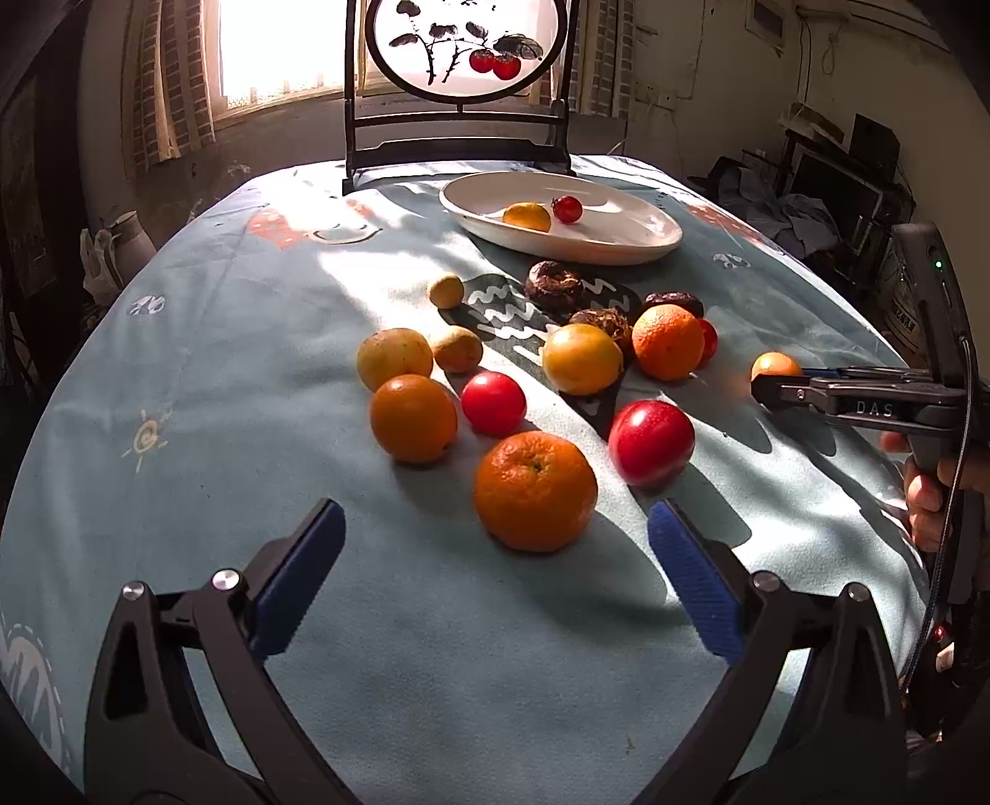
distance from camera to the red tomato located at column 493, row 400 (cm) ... 17
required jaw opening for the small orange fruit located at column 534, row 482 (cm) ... 4
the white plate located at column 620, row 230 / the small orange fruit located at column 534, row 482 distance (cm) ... 36
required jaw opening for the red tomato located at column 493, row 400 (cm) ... 3
